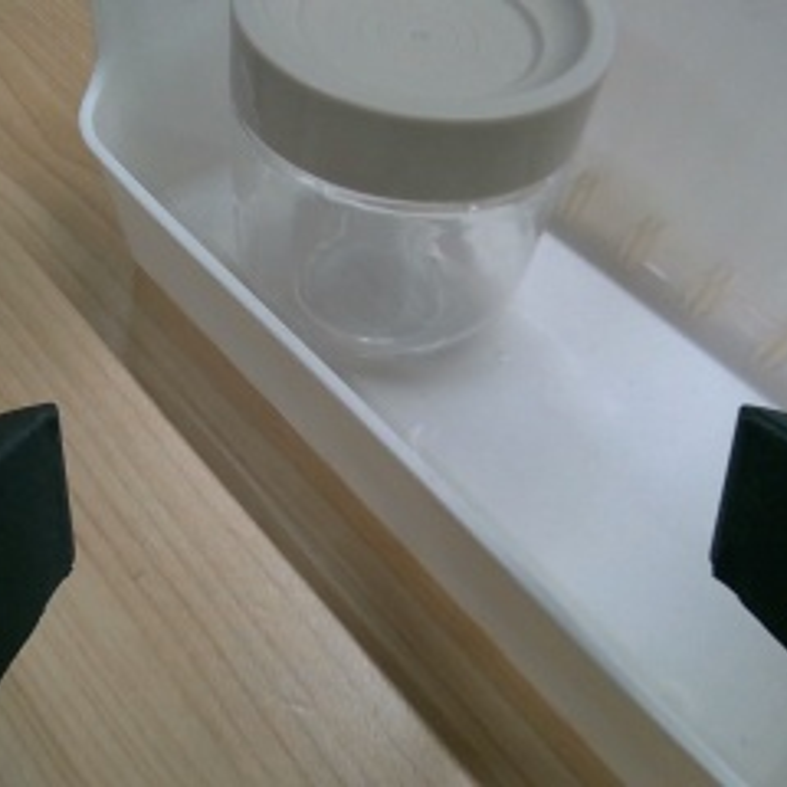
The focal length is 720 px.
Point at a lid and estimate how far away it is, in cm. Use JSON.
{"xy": [418, 96], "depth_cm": 12.7}
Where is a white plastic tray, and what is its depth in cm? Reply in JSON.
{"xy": [778, 263], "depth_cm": 19.5}
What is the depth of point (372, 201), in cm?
14.1
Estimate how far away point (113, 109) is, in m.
0.189
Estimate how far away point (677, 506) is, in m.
0.187
